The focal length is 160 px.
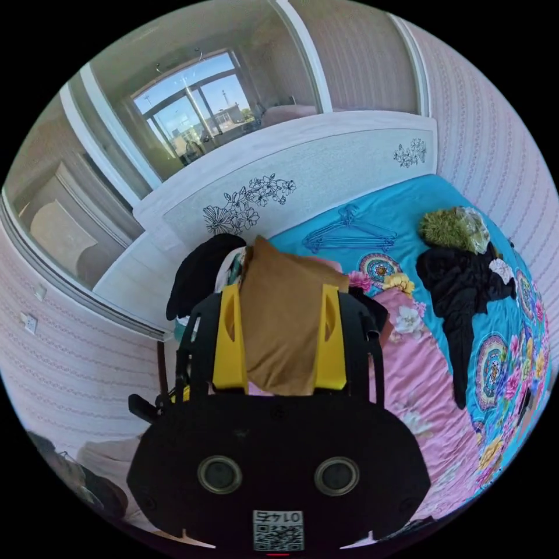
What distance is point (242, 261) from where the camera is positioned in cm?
54.9

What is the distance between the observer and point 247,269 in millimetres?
536
